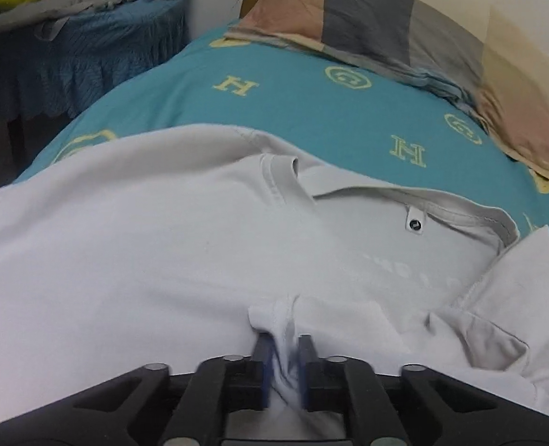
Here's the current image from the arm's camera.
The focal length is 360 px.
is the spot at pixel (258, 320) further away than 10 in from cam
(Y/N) N
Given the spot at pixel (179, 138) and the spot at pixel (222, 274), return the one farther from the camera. the spot at pixel (179, 138)
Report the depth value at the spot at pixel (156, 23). 24.6 in
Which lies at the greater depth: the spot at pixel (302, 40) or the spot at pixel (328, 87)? the spot at pixel (302, 40)
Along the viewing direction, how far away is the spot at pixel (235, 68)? 17.0 in
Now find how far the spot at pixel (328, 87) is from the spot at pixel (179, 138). 11.9 in
